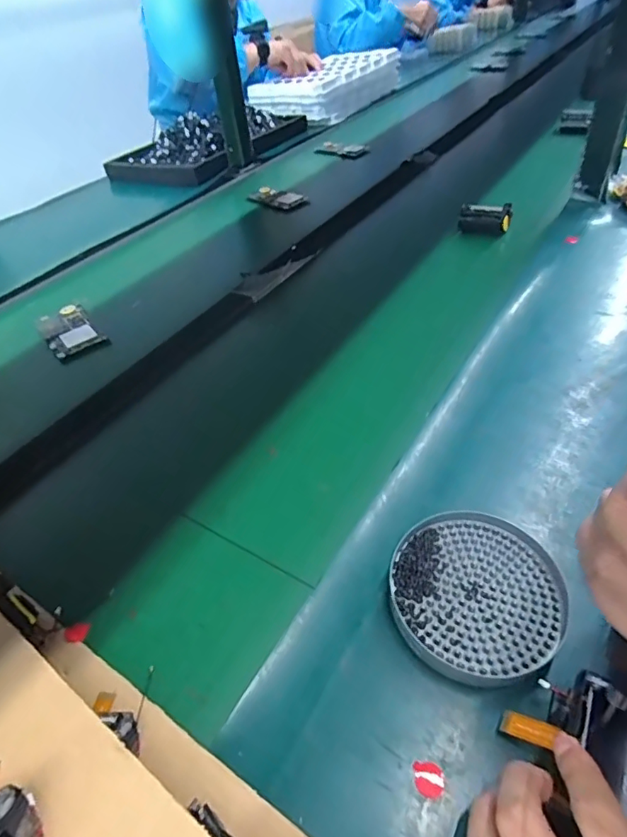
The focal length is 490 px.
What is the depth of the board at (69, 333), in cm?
66.0
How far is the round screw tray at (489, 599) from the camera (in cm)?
33.7
